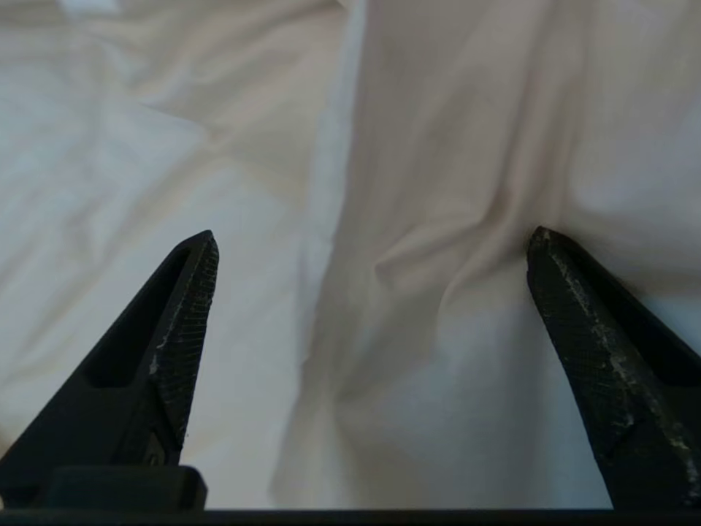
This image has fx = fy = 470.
[request] Please report the distance between the lens and pixel (24, 134).
[reply] approx. 11 in
[request] Depth order question: does pixel (96, 178) come after pixel (276, 416) going away from the camera?
[reply] yes
[request] How far away from the viewer does pixel (254, 294) sit?
[reply] approx. 9 in
[request] camera to pixel (268, 500) distance pls
[reply] approx. 8 in
[request] How far back from the lens is pixel (17, 90)?
[reply] approx. 11 in
[request] Distance of pixel (289, 384) from camera < 5 in?
[reply] no
